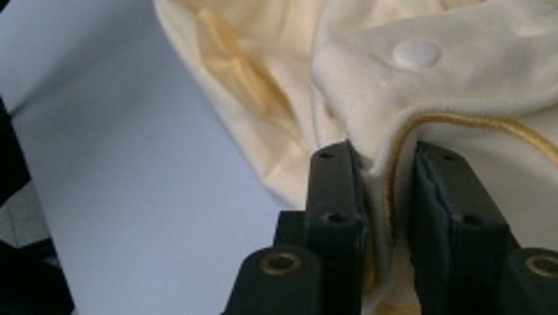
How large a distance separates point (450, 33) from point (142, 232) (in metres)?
0.20

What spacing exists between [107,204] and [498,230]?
25.9 centimetres

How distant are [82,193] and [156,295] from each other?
0.10 metres

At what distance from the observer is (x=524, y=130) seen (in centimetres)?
9.8

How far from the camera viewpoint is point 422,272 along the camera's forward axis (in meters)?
0.09

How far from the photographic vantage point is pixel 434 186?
8.4cm

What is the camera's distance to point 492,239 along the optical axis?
0.07 meters

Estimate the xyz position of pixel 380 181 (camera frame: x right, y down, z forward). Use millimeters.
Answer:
(19, 5, 94)

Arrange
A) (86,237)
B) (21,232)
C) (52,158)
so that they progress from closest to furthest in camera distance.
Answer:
(86,237), (52,158), (21,232)

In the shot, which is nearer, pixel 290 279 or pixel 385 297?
pixel 290 279

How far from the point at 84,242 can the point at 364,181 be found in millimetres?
239

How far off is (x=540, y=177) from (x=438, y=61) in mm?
33

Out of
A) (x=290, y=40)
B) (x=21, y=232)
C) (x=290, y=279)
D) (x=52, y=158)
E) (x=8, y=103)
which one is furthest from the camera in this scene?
(x=21, y=232)

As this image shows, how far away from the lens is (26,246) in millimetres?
1405

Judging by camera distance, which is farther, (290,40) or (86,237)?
(86,237)

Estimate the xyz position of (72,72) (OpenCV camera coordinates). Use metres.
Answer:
(-0.147, -0.061, 0.378)

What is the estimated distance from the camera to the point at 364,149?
0.322 ft

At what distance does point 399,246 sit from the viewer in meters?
0.10

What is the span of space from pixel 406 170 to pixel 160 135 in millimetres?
211

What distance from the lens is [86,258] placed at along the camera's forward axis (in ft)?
0.94

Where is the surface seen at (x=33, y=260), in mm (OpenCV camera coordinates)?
(-249, 105, 547)

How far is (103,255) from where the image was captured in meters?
0.28

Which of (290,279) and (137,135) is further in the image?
(137,135)
